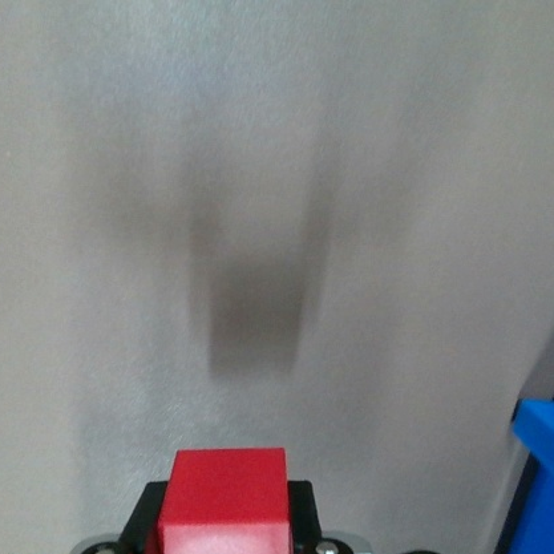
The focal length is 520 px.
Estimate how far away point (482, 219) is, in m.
0.20
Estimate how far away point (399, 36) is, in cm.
18.1
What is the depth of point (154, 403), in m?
0.22
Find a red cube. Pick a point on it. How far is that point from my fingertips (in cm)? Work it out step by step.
Where the fingertips would meet: pixel (228, 508), depth ≈ 16.4 cm
Red cube: pixel (225, 530), depth ≈ 13.3 cm
Ahead = object depth − fingertip depth = 13.3 − 16.4 = -3.1 cm
Right of the fingertips ≈ 0.1 cm
Down from the fingertips ≈ -0.5 cm
Distance = √(ahead² + right² + down²) = √((-3.1)² + 0.1² + (-0.5)²) = 3.1 cm
